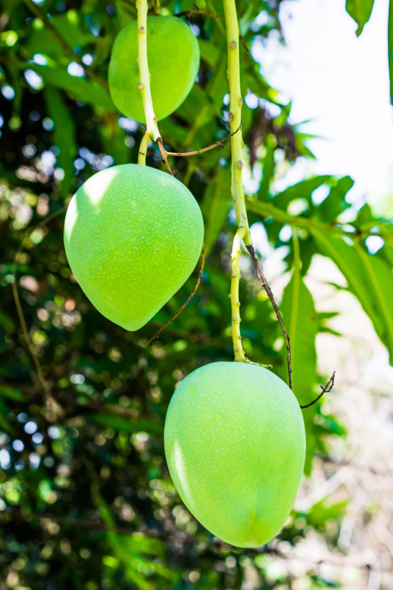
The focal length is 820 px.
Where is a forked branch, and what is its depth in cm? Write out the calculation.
Position in the image: (274, 306)
Endpoints: (251, 246), (291, 387)
Span in pixels = √((291 - 251)² + (387 - 246)²) = 147 px
Real span ≈ 8.6 cm
Depth = focal length × real span / span in pixels = 820 × 8.6 / 147 = 48.0 cm
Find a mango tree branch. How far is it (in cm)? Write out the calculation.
Position in the image: (236, 301)
Endpoints: (237, 228), (241, 361)
Span in pixels = √((241 - 237)² + (361 - 228)²) = 133 px
Real span ≈ 8.1 cm
Depth = focal length × real span / span in pixels = 820 × 8.1 / 133 = 49.9 cm
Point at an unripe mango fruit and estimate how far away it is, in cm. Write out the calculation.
Position in the image: (235, 450)
Endpoints: (222, 361), (249, 546)
Span in pixels = √((249 - 222)² + (546 - 361)²) = 187 px
Real span ≈ 10.6 cm
Depth = focal length × real span / span in pixels = 820 × 10.6 / 187 = 46.5 cm
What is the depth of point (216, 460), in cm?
45.8
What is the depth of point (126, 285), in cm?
47.1
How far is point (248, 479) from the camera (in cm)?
45.9
